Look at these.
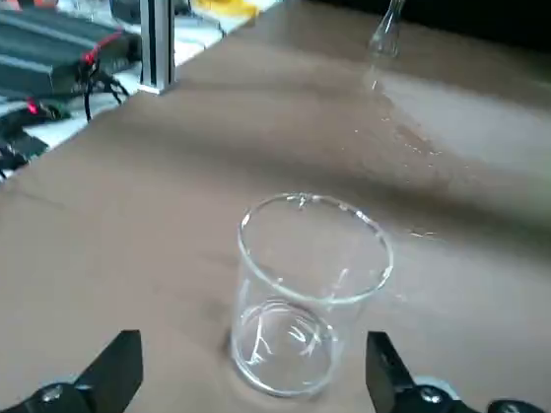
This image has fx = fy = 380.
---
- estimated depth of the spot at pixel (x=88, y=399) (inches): 4.1
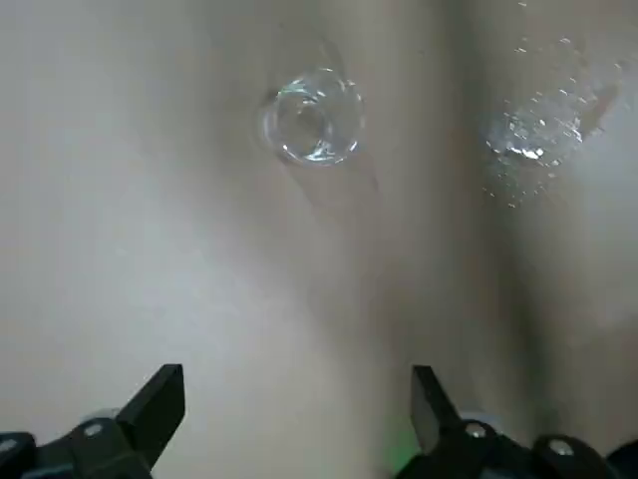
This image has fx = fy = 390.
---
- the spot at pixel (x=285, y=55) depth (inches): 18.4
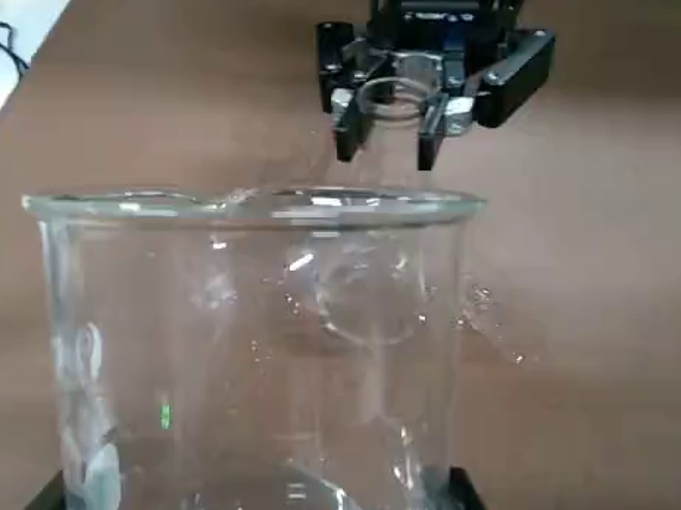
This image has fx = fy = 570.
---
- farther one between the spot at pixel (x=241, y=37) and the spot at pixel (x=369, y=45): spot at pixel (x=241, y=37)
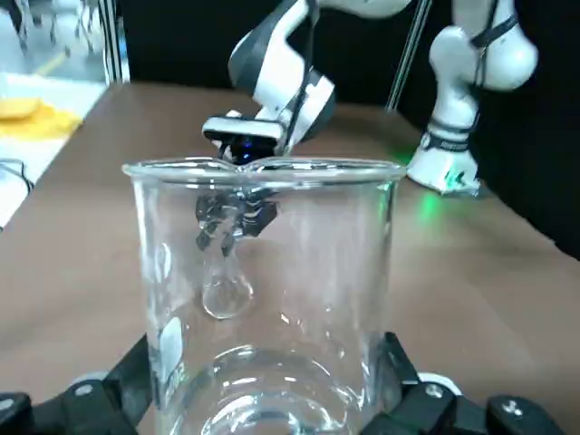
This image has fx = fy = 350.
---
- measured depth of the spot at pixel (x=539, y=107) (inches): 35.6
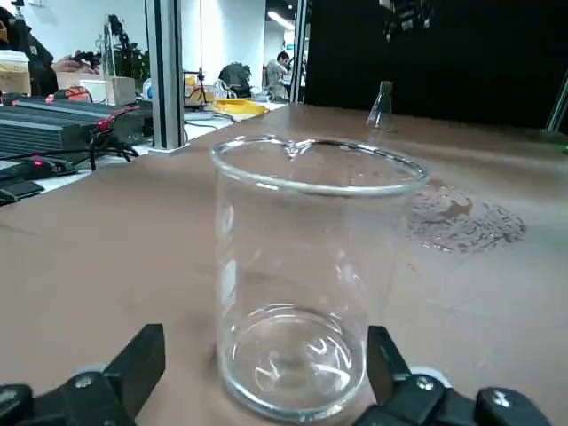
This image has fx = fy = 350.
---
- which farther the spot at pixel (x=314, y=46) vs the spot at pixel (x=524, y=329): spot at pixel (x=314, y=46)
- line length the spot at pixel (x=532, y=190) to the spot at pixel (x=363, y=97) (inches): 46.1
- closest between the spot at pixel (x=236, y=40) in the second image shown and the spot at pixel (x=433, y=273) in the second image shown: spot at pixel (x=236, y=40) in the second image shown
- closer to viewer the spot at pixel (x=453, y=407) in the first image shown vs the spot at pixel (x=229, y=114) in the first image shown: spot at pixel (x=453, y=407) in the first image shown
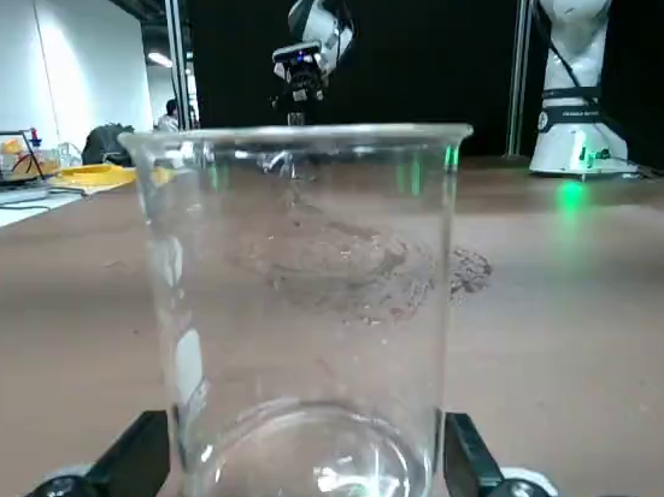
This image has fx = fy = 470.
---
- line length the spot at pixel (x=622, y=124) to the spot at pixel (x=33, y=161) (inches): 55.9
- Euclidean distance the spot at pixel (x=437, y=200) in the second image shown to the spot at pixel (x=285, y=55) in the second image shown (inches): 11.3
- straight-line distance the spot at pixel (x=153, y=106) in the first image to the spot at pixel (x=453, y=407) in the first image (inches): 23.4
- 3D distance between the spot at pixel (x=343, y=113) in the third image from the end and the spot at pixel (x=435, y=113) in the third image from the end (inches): 21.5
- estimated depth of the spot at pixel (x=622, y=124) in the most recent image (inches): 42.3
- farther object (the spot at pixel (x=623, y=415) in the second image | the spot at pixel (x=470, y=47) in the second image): spot at pixel (x=623, y=415) in the second image
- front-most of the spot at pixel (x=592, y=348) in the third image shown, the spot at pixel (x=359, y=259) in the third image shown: spot at pixel (x=359, y=259) in the third image shown
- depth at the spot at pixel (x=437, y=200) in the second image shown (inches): 22.3
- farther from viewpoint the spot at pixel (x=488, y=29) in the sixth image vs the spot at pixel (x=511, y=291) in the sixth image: spot at pixel (x=488, y=29) in the sixth image
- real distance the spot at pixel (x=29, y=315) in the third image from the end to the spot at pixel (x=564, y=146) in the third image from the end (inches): 45.2
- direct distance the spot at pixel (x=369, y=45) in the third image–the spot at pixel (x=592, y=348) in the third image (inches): 11.0
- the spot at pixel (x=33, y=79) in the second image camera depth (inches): 16.0
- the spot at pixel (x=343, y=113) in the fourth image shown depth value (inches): 56.5
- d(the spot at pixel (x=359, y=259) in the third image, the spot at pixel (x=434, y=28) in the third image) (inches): 7.7
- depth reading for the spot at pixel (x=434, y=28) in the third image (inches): 14.0
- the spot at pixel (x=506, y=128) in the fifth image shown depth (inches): 56.7
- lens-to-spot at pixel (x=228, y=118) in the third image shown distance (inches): 24.2
